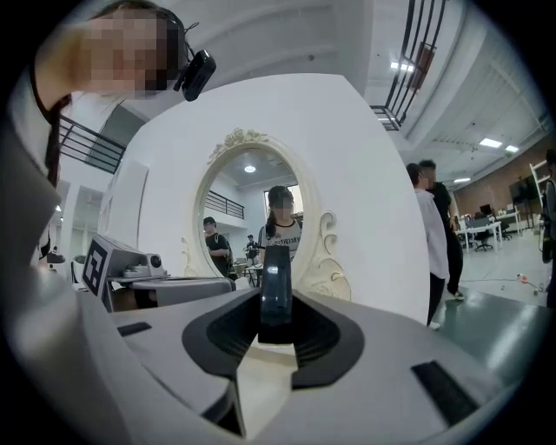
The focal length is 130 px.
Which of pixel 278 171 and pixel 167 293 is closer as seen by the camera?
pixel 167 293

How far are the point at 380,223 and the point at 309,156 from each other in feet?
0.995

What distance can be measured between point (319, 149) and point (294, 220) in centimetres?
25.8

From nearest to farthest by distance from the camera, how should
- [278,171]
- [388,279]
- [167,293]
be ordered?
[167,293]
[388,279]
[278,171]

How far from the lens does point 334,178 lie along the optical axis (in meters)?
0.374

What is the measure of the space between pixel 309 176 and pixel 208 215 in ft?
1.453

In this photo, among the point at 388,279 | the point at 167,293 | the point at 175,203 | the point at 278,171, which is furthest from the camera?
the point at 175,203

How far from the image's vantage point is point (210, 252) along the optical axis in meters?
0.497

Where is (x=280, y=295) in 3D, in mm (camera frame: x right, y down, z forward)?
(1, 52, 87)

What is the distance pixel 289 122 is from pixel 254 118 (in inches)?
6.73

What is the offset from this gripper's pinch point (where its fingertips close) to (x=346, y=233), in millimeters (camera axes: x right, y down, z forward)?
(197, -22, 236)

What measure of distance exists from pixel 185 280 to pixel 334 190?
39.7 centimetres

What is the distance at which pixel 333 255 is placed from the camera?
0.339 metres

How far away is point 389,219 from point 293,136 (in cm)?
42.3

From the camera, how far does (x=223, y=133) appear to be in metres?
0.538

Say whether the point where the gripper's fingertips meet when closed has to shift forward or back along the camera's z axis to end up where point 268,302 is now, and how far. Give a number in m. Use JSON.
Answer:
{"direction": "back", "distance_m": 0.022}

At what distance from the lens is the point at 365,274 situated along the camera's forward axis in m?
0.312

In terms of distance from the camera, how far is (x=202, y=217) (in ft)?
1.730

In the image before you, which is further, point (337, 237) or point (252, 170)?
point (252, 170)

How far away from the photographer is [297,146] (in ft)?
1.375

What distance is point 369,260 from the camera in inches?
12.40

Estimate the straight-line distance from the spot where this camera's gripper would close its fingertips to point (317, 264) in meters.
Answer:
0.269

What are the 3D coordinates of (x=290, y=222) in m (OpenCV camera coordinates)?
(0.038, 0.002, 0.401)

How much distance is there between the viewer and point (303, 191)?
37.7cm

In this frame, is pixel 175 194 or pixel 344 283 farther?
pixel 175 194

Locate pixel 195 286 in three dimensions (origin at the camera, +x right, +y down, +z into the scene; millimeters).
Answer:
(-70, 55, 95)

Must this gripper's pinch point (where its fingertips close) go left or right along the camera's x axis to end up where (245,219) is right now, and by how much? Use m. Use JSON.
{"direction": "left", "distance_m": 0.114}
